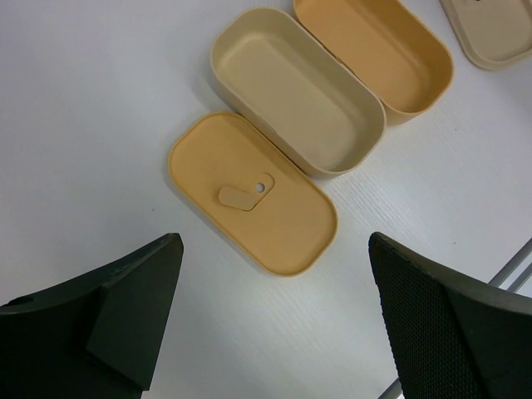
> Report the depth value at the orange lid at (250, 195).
331 millimetres
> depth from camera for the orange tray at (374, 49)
377 millimetres
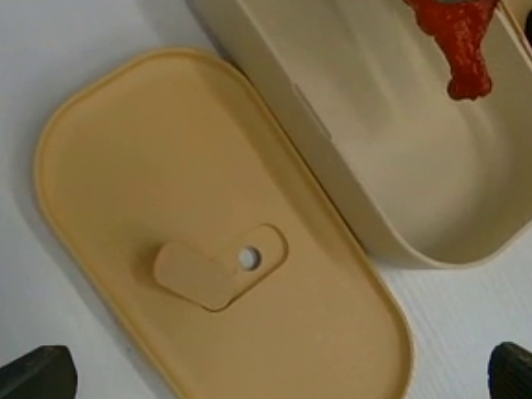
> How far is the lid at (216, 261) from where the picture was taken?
299 millimetres
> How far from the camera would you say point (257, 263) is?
307 millimetres
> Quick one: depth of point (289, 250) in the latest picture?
310 millimetres
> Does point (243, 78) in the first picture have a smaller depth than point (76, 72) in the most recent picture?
No
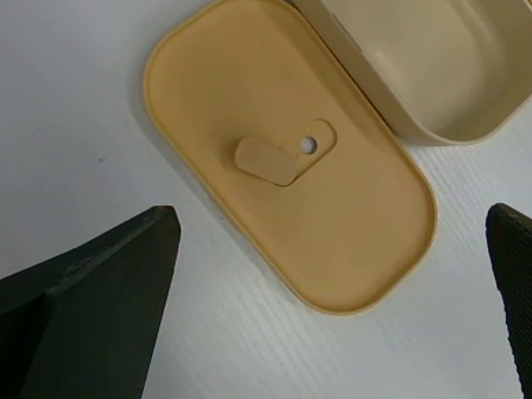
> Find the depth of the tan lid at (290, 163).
293 millimetres
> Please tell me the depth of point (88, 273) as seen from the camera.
102 millimetres
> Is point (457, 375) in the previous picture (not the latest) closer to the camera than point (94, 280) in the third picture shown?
No
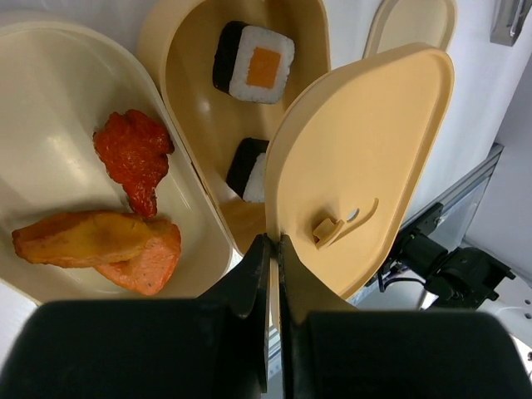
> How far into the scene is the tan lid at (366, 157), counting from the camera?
148 millimetres
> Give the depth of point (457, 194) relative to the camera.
619 millimetres
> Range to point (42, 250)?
163 millimetres
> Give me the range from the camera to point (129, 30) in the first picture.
343 millimetres
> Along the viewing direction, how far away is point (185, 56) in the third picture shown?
284 millimetres
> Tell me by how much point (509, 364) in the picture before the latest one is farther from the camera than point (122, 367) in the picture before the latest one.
214 millimetres
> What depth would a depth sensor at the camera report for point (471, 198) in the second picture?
344 millimetres
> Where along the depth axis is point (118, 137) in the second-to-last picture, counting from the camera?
285 millimetres
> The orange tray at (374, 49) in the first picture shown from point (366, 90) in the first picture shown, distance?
85 millimetres
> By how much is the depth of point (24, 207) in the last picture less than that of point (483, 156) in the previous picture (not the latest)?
157 millimetres
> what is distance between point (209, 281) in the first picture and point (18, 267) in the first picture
180 millimetres
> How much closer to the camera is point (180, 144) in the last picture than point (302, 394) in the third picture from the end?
142 millimetres
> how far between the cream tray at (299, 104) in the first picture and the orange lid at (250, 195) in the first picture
117 millimetres
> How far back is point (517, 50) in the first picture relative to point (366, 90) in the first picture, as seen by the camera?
71 millimetres
